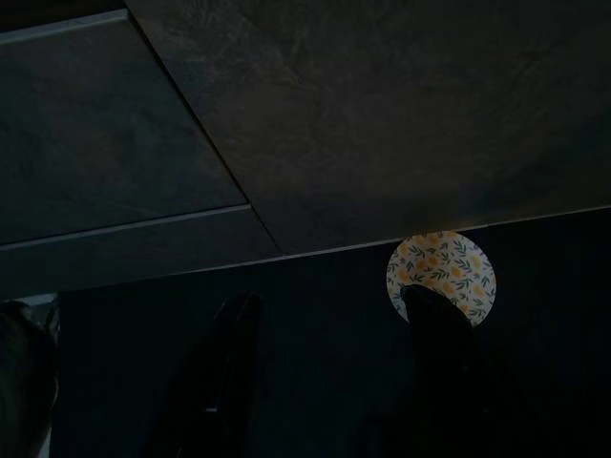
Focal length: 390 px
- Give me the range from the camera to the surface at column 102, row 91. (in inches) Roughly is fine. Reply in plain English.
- Its depth is about 9 in.
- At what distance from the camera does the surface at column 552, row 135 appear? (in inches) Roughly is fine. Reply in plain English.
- About 14 in from the camera.
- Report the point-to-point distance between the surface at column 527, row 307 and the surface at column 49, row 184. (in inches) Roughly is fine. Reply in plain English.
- 28 in or so.
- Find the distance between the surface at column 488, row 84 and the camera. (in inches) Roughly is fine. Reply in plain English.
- It's about 10 in away.
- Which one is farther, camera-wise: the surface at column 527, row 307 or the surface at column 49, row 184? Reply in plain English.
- My answer is the surface at column 527, row 307.
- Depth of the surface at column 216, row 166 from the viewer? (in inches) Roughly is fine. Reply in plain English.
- About 13 in from the camera.
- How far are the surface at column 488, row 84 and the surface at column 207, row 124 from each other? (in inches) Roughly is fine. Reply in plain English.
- My estimate is 8 in.
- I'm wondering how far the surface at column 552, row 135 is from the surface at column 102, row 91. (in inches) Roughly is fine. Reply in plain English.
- Just about 14 in.
